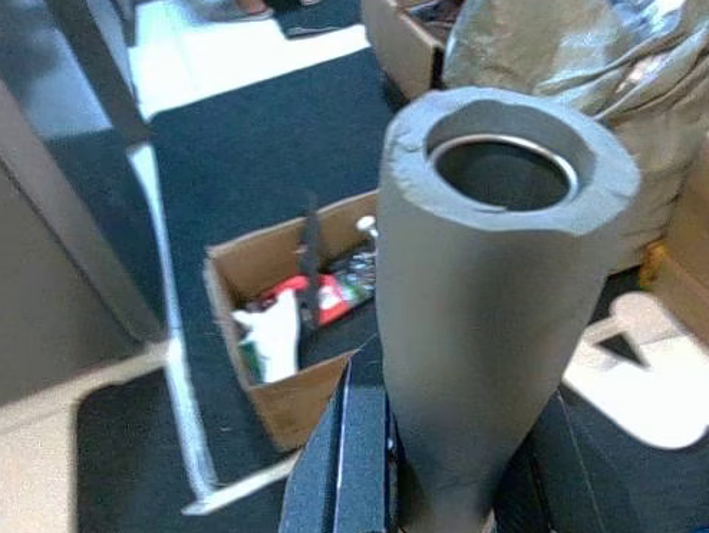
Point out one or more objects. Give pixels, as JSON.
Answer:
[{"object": "broom handle", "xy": [501, 288]}]

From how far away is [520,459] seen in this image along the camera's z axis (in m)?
0.077

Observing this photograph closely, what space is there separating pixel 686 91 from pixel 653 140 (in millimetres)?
77

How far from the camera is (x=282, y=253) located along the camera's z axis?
3.287ft

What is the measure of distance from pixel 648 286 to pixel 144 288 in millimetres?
864

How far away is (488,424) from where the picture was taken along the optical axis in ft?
0.218

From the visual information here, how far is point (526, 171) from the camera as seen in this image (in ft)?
0.233

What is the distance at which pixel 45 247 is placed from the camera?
0.900m

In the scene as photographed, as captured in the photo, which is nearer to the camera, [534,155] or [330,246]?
[534,155]

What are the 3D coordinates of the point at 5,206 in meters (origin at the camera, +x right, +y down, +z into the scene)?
(-0.489, -0.084, 0.845)

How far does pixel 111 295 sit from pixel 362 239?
0.431m

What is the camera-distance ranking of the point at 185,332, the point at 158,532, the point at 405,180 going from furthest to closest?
the point at 185,332, the point at 158,532, the point at 405,180

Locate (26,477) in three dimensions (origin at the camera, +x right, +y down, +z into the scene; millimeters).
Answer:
(-523, 338, 952)

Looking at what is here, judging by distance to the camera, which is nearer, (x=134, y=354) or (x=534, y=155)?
(x=534, y=155)

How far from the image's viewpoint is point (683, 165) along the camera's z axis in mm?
816

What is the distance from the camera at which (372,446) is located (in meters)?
0.074

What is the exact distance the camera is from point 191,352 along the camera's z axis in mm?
1066

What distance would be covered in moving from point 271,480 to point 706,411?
64.2 centimetres
